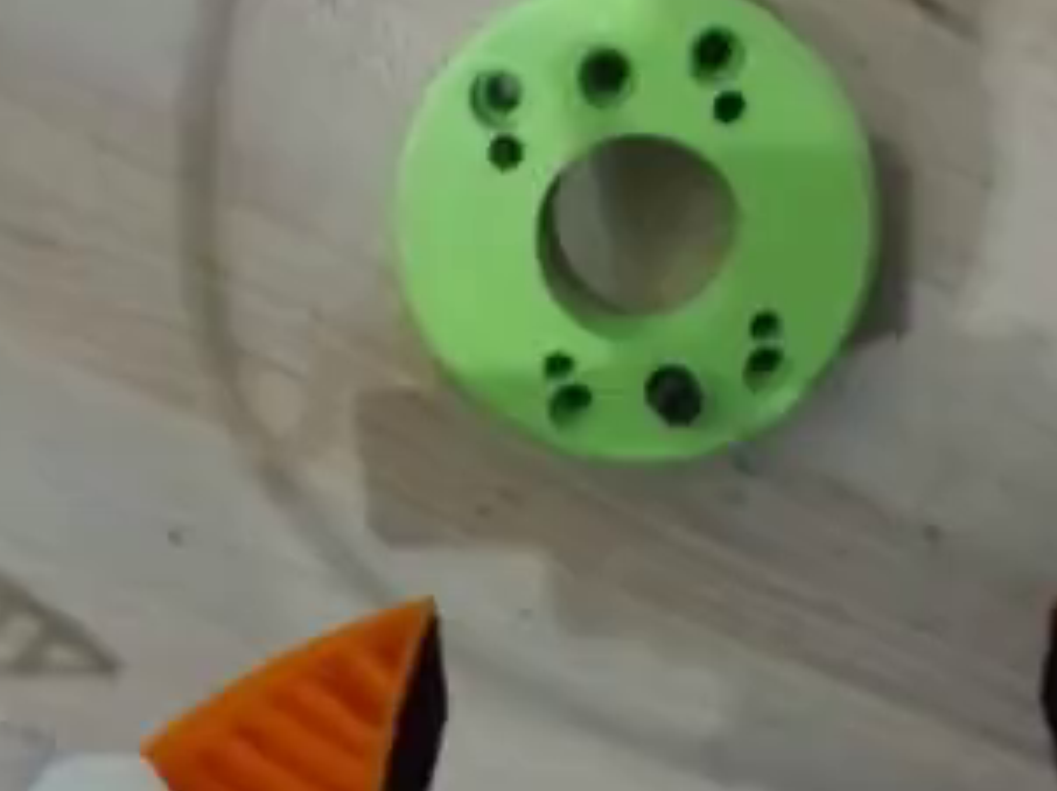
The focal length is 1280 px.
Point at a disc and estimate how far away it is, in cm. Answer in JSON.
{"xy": [635, 54], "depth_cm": 21.8}
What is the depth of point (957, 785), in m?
0.322
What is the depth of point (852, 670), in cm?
30.3
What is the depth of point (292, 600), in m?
0.285
